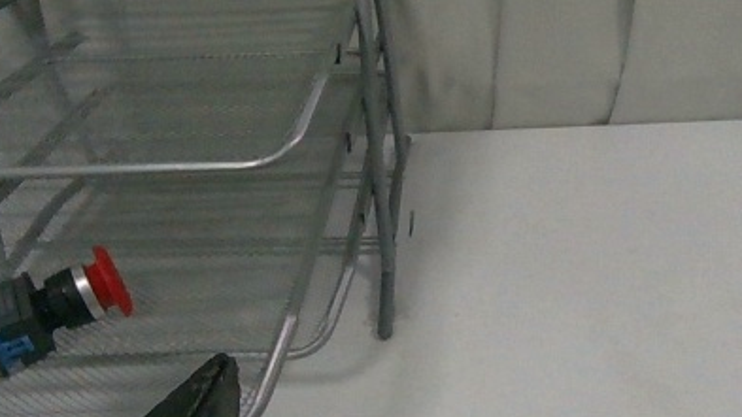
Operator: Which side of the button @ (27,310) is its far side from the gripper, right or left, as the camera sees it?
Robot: left
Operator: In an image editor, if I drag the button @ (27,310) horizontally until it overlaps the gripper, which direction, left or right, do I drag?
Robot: right
